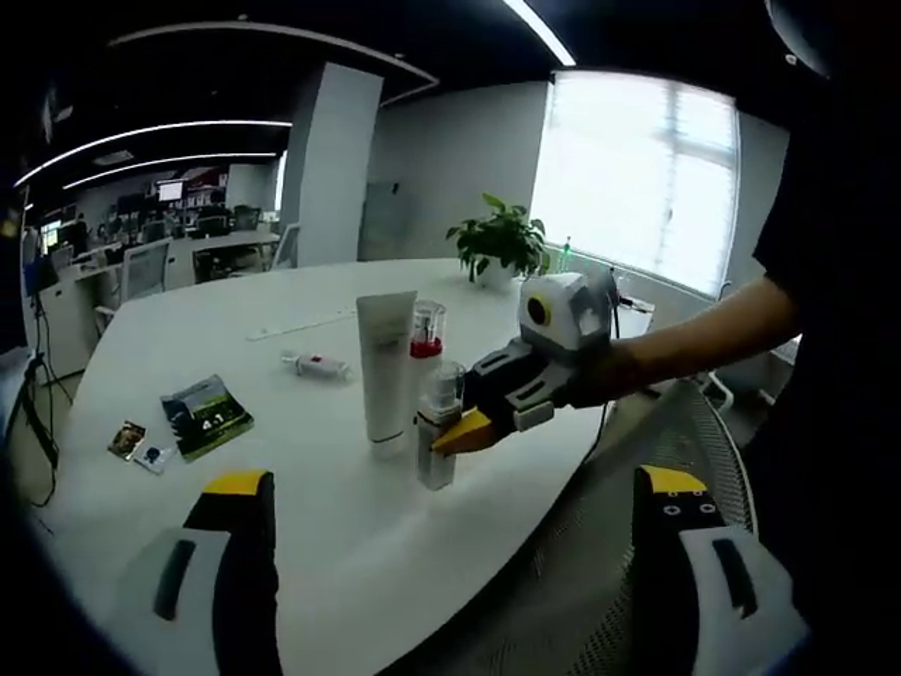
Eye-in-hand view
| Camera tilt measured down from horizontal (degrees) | 23 |
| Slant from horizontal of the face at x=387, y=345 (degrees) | 85 |
